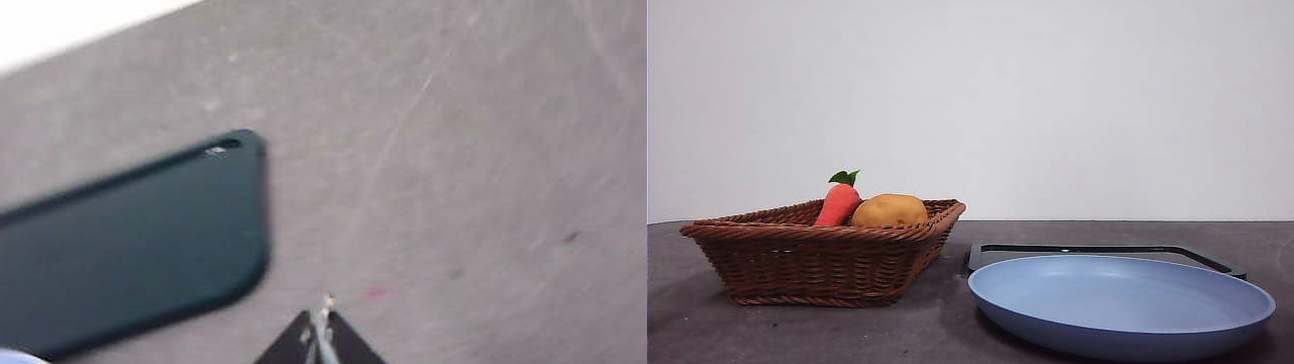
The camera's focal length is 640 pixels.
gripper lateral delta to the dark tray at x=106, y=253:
Left 0.126 metres.
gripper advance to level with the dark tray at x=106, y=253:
0.236 metres.
